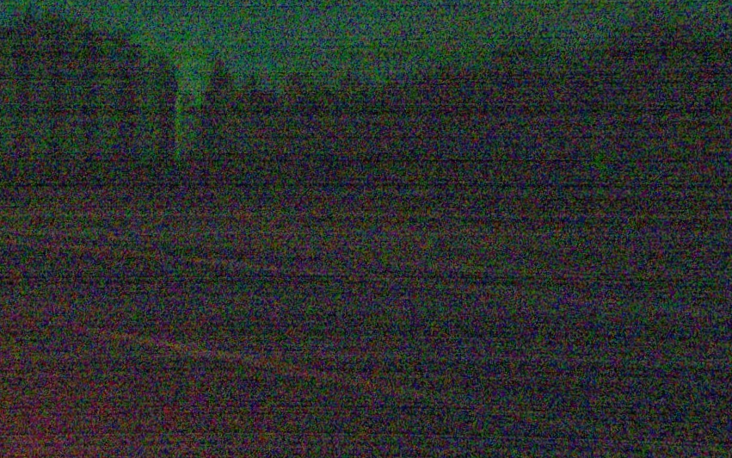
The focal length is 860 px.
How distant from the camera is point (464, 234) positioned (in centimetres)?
1040

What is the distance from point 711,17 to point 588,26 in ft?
13.1

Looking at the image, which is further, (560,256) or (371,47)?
(371,47)

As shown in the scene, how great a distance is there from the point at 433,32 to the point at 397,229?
25365mm

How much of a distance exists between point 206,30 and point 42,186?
26.7 m

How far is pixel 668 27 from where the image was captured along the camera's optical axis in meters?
35.0

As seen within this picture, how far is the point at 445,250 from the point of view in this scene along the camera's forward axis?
1042 centimetres

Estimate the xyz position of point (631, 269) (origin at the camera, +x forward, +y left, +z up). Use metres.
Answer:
(9.26, -2.64, -0.37)

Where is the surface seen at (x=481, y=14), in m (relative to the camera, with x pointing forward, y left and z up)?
(34.45, -4.50, 8.31)

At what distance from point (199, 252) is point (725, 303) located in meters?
6.45

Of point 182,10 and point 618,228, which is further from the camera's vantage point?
point 182,10

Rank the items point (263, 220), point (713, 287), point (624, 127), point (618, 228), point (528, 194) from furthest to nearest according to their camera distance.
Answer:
point (624, 127) → point (263, 220) → point (528, 194) → point (618, 228) → point (713, 287)

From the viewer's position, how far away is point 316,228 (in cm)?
1154

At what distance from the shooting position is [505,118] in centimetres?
3317

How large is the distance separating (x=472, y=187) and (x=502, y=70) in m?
26.4

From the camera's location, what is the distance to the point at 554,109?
33.5m

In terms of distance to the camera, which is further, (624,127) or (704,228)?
(624,127)

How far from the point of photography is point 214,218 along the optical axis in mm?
12604

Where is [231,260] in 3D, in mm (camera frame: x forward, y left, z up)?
(10937, 1729, -397)

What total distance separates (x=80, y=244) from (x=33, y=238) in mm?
1458

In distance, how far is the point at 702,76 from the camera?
30.7 m

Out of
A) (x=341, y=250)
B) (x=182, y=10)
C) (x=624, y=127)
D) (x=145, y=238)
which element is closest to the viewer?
(x=341, y=250)

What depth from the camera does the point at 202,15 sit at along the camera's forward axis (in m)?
40.0
